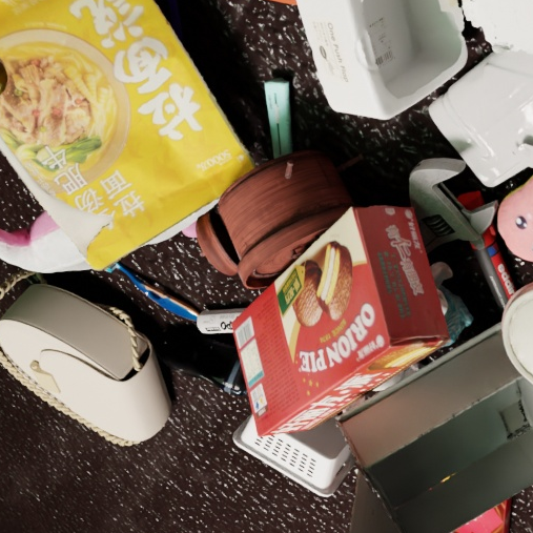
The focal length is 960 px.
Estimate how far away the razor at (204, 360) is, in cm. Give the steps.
Edges: (154, 338), (242, 377)
Physical span parallel to the image plane: about 10.9 cm
Apparent span = sqrt((242 - 154)^2 + (377 - 338)^2) = 96 px
Distance = focal length * physical span / apparent span = 960 * 10.9 / 96 = 109.0 cm
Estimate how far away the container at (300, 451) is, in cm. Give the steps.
Edges: (243, 422), (342, 482)
Physical span parallel to the image plane: about 12.8 cm
Apparent span = sqrt((342 - 243)^2 + (482 - 422)^2) = 116 px
Distance = focal length * physical span / apparent span = 960 * 12.8 / 116 = 105.9 cm
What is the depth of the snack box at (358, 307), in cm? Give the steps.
Edges: (243, 375), (427, 257)
Physical span parallel to the image plane: about 18.1 cm
Apparent span = sqrt((427 - 243)^2 + (375 - 257)^2) = 219 px
Distance = focal length * physical span / apparent span = 960 * 18.1 / 219 = 79.3 cm
